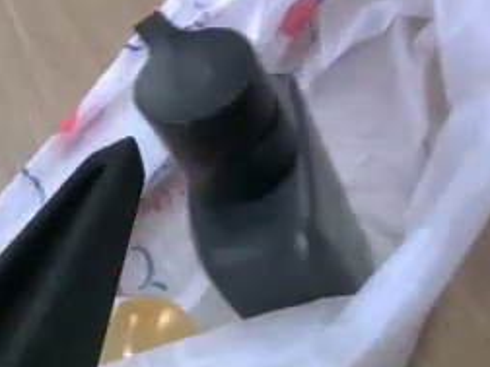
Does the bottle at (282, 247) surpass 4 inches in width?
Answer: nope
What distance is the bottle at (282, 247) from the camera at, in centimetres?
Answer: Maybe 17.6 centimetres.
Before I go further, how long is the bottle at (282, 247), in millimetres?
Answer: close to 84 millimetres
